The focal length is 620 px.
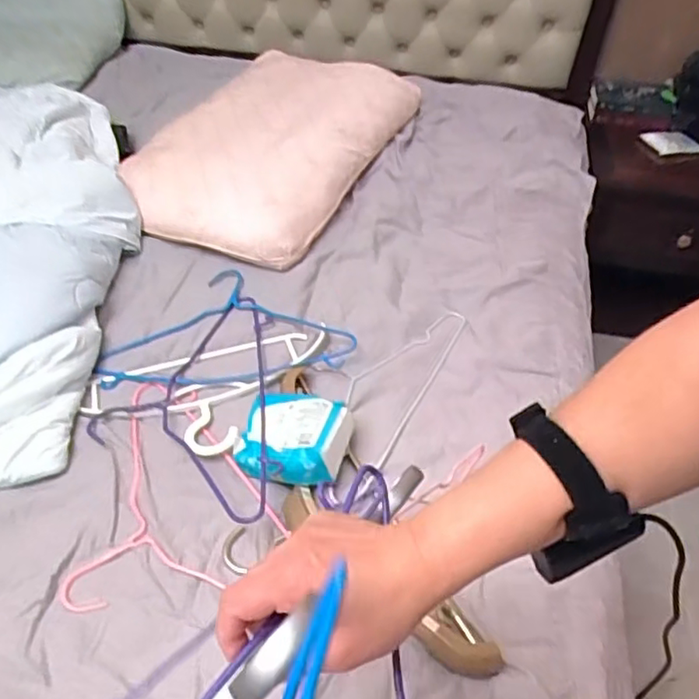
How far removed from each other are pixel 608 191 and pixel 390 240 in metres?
0.626

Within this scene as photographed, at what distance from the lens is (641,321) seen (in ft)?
5.184

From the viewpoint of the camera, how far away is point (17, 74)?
1416 millimetres

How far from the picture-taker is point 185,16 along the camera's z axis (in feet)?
5.431

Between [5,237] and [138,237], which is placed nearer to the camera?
[5,237]

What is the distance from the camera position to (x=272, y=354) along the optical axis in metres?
0.935

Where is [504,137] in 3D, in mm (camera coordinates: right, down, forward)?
(326, -446, 1305)

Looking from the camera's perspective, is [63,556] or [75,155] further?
[75,155]

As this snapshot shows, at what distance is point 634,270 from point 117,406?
4.047 ft

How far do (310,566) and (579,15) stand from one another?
158.6 centimetres

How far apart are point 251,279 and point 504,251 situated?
439 mm

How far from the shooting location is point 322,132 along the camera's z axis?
3.841 ft

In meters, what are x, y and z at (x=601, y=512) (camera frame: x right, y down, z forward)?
(0.140, 0.091, 0.344)

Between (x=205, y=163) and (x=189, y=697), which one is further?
(x=205, y=163)

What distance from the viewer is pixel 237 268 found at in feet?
3.374

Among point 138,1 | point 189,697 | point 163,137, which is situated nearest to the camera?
point 189,697

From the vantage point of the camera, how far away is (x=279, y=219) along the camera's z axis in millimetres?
1012

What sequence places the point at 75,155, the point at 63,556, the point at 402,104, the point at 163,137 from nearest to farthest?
1. the point at 63,556
2. the point at 75,155
3. the point at 163,137
4. the point at 402,104

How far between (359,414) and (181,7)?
1345mm

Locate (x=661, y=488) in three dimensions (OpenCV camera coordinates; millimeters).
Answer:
(173, 77, 344)

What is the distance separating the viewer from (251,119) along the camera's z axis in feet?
3.992

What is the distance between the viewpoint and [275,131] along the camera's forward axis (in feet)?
3.932

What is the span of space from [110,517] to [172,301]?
1.245ft
